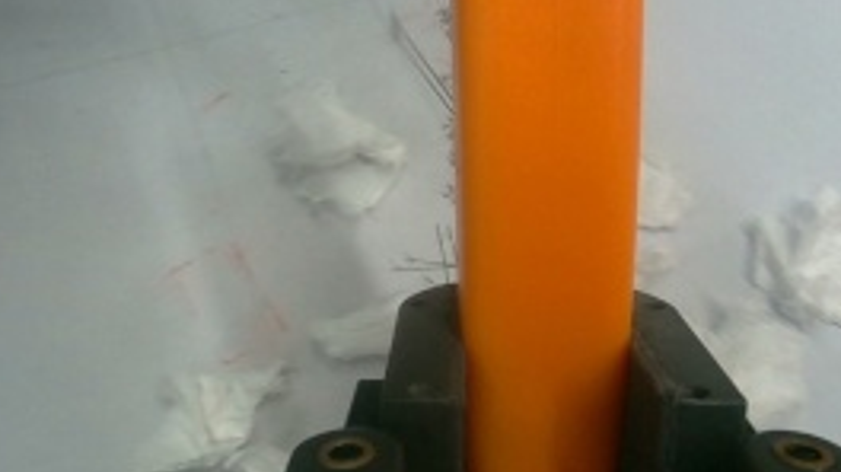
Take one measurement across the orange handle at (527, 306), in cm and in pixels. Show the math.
Actual size ≈ 2.1 cm
Edges: (463, 306), (629, 306)
Apparent size = 629 - 463 = 166 px
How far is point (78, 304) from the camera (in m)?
0.23
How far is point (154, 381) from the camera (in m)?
0.22
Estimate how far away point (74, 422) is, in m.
0.21
